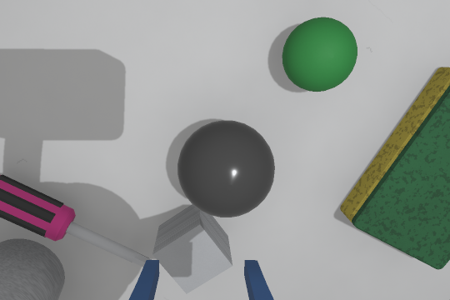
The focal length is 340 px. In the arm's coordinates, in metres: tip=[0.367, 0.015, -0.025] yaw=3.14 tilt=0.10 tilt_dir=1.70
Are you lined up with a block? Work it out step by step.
Block: at (192, 248)
Where the gripper would land: (201, 205)
Offset right in the picture ~ -0.005 m
Offset up in the picture ~ -0.034 m
Picture right, in the arm's axes = (cos(yaw), sin(yaw)) = (cos(3.14), sin(3.14)) = (-1.000, 0.002)
Picture up, in the arm's axes = (-sin(yaw), cos(yaw)) = (-0.002, -1.000)
Move = offset right * picture right + offset up * picture up = -0.005 * (-1.000, 0.002) + (-0.034) * (-0.002, -1.000) = (0.005, 0.034) m
New position = tip + move = (0.367, 0.015) + (0.005, 0.034) = (0.372, 0.049) m
Distance to move = sqrt(0.005**2 + 0.034**2) = 0.034 m
Lined up (within 0.02 m)? 0.034 >= 0.02, so no
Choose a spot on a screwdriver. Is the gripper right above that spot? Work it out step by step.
Screwdriver: at (42, 215)
Where the gripper would land: (201, 205)
Offset right in the picture ~ -0.098 m
Offset up in the picture ~ -0.018 m
Picture right, in the arm's axes = (cos(yaw), sin(yaw)) = (cos(3.14), sin(3.14)) = (-1.000, 0.002)
Picture up, in the arm's axes = (-sin(yaw), cos(yaw)) = (-0.002, -1.000)
Move = offset right * picture right + offset up * picture up = -0.098 * (-1.000, 0.002) + (-0.018) * (-0.002, -1.000) = (0.098, 0.018) m
New position = tip + move = (0.367, 0.015) + (0.098, 0.018) = (0.465, 0.033) m
Distance to move = sqrt(0.098**2 + 0.018**2) = 0.100 m
Lined up (within 0.02 m)? 0.100 >= 0.02, so no
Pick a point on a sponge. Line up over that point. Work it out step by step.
Sponge: at (424, 174)
Where the gripper would land: (201, 205)
Offset right in the picture ~ 0.137 m
Offset up in the picture ~ 0.010 m
Picture right, in the arm's axes = (cos(yaw), sin(yaw)) = (cos(3.14), sin(3.14)) = (-1.000, 0.002)
Picture up, in the arm's axes = (-sin(yaw), cos(yaw)) = (-0.002, -1.000)
Move = offset right * picture right + offset up * picture up = 0.137 * (-1.000, 0.002) + 0.010 * (-0.002, -1.000) = (-0.137, -0.010) m
New position = tip + move = (0.367, 0.015) + (-0.137, -0.010) = (0.230, 0.005) m
Distance to move = sqrt((-0.137)**2 + (-0.010)**2) = 0.137 m
Lined up to begin with (within 0.02 m)? 0.137 >= 0.02, so no
